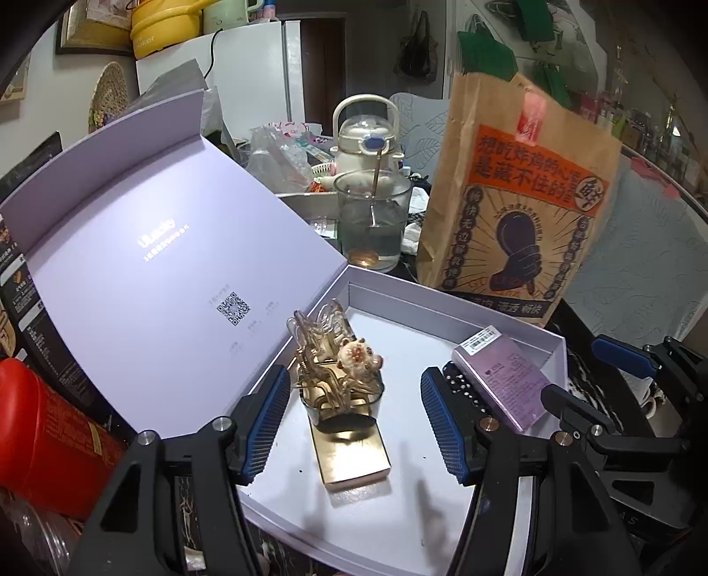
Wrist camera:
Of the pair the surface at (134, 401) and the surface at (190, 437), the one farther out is the surface at (134, 401).
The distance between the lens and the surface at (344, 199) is 29.4 cm.
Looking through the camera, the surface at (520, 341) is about 21.6 cm away.
